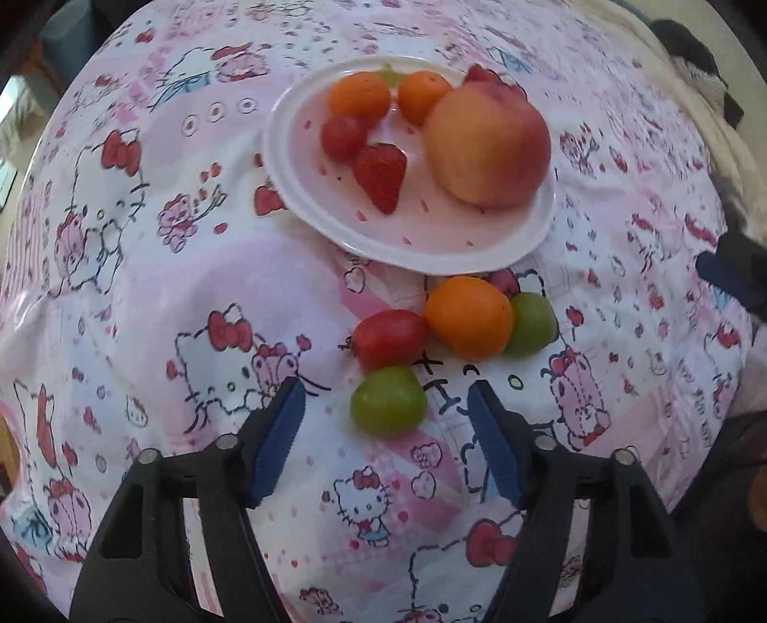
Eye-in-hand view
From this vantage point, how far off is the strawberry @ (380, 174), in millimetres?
158 mm
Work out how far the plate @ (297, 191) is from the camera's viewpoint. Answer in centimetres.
14.3 cm
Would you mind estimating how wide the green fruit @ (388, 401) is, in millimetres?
33 mm
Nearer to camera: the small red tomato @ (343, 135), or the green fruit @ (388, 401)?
the green fruit
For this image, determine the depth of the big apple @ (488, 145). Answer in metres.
0.129 m
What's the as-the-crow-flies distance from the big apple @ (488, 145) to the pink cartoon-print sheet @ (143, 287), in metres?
0.197 m
